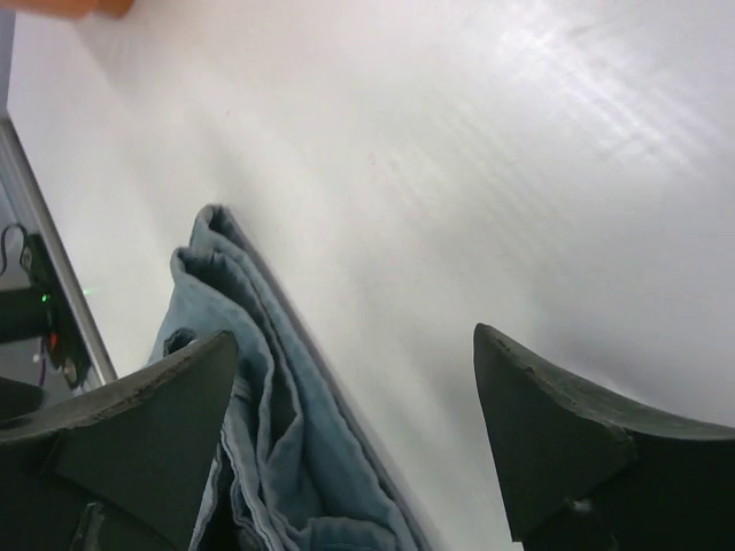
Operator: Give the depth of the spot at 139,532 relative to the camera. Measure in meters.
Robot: 0.090 meters
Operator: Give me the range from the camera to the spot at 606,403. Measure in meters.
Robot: 0.086 meters
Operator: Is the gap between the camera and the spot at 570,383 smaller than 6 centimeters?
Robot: no
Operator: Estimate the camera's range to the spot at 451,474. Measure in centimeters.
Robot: 18.2 centimeters
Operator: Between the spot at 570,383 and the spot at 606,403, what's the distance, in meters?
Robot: 0.011 meters
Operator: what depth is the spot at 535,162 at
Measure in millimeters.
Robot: 147 millimeters
